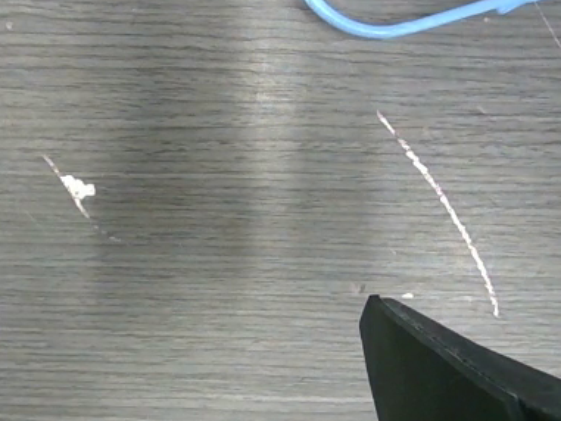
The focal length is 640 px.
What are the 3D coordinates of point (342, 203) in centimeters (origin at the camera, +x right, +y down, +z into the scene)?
(1.9, -0.2, 20.7)

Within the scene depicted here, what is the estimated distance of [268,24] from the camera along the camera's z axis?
0.19 meters

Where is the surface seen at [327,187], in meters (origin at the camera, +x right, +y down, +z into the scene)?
(0.014, -0.007, 0.206)

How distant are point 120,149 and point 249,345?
7.8cm

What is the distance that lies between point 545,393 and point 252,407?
0.463 ft

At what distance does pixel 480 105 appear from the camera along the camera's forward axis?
0.21 meters

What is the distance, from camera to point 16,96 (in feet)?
0.61

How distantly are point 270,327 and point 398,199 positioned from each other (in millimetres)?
59

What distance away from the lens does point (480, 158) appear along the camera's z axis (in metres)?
0.21

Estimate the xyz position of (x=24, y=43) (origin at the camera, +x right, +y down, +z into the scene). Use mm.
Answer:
(-77, -50, 184)

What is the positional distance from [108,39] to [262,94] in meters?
0.05

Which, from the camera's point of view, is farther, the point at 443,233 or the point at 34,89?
the point at 443,233

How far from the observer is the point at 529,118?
20.9cm

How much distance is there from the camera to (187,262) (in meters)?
0.20

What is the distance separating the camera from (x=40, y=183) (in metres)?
0.19

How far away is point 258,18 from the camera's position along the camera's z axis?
192 mm

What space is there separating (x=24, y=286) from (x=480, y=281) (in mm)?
150

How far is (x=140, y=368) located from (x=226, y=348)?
0.099 ft

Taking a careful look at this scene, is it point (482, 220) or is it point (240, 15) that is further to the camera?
point (482, 220)

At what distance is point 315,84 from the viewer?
7.81 inches
